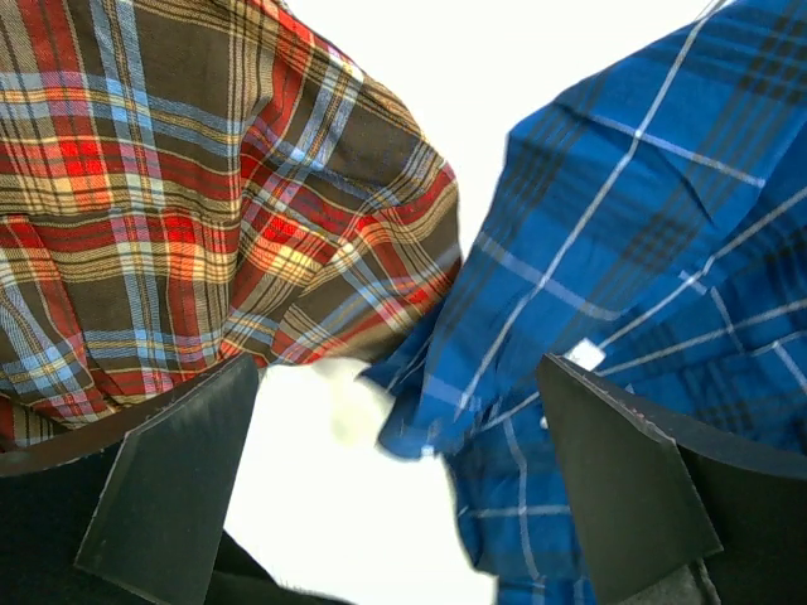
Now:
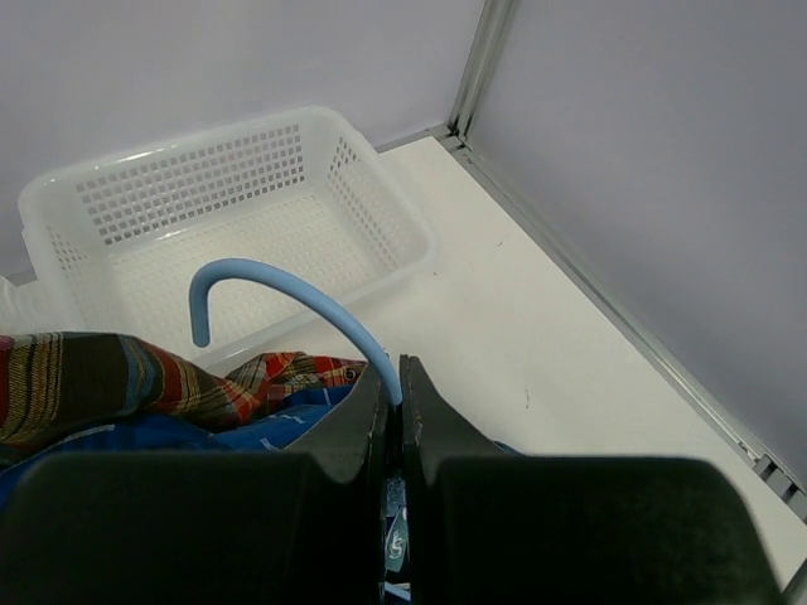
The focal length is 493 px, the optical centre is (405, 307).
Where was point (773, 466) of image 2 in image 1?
on the gripper
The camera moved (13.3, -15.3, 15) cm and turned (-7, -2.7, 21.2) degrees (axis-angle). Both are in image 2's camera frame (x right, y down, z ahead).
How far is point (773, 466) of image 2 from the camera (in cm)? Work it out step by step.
Match in image 1: it moves with the camera, so can't triangulate
Estimated depth ~ 3.4 cm
